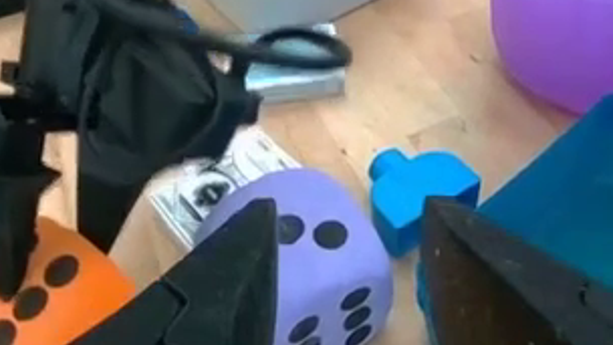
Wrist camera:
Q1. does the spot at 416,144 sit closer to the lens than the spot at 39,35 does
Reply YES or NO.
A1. NO.

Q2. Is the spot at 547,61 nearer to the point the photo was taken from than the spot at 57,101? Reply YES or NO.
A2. NO.

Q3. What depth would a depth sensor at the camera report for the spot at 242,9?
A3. 52.7 centimetres.

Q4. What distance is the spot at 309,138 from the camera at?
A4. 46.9 centimetres.

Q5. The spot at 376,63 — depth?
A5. 51.6 centimetres.

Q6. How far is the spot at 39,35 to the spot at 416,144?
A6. 27.0 centimetres.

